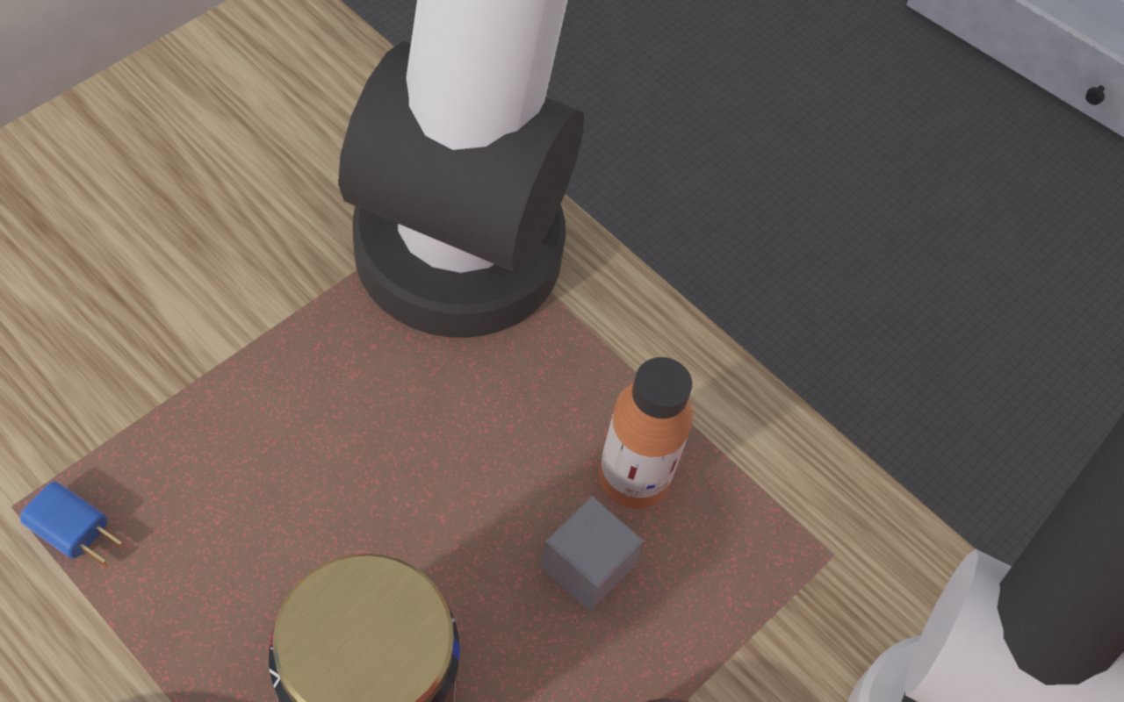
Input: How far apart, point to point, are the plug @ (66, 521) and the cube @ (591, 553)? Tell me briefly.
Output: roughly 28.4 cm
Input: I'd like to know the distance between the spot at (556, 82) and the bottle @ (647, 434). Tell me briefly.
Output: 138.5 cm or so.
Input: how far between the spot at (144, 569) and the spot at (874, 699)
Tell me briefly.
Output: Roughly 39.6 cm.
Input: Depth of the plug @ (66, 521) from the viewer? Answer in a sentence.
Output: That's 74.2 cm.
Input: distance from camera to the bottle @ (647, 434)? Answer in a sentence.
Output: I'd say 72.6 cm.
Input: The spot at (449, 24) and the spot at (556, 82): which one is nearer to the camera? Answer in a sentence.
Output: The spot at (449, 24) is the nearer one.
